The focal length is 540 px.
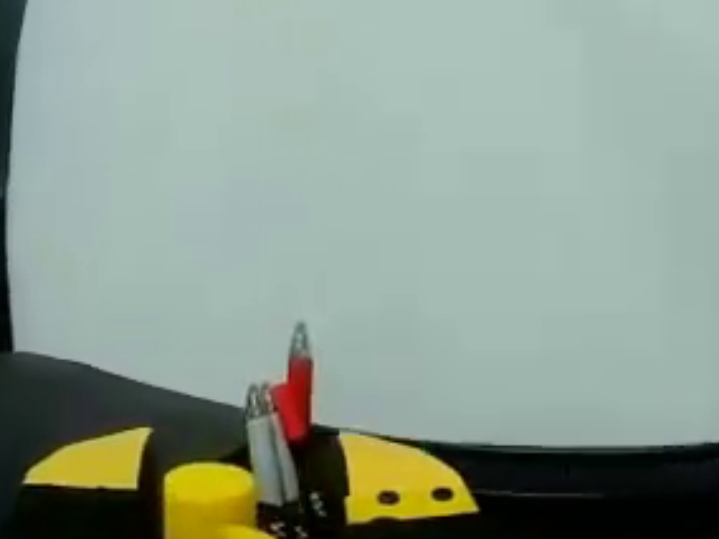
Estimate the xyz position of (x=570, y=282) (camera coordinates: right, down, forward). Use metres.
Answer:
(0.181, 0.015, 0.434)

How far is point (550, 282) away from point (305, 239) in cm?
23.9

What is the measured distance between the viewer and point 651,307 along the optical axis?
16.08 inches

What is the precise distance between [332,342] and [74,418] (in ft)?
0.90

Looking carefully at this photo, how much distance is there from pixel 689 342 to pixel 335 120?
15.44 inches

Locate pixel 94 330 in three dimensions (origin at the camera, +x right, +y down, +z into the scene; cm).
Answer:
(-35.2, 9.2, 66.2)

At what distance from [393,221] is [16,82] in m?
0.69

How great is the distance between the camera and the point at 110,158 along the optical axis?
632 mm

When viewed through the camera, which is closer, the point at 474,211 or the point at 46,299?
the point at 474,211

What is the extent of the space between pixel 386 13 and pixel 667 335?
0.39 meters

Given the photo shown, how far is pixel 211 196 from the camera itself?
0.57 meters

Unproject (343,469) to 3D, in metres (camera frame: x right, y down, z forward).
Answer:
(-0.002, 0.038, 0.096)

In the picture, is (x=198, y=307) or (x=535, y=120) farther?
(x=198, y=307)

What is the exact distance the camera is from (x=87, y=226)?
25.87 inches

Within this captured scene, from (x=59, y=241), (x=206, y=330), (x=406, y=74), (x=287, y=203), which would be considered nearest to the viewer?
(x=406, y=74)

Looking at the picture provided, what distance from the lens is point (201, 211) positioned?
22.66 inches

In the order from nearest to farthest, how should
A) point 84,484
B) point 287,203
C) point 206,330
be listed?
point 84,484 → point 287,203 → point 206,330

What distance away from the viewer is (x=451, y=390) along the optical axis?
18.90 inches

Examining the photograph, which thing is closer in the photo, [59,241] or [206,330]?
[206,330]

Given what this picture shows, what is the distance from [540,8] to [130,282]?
0.56 m

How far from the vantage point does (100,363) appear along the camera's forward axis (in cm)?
66.2

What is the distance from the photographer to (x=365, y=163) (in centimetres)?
49.8

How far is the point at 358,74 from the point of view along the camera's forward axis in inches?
19.42
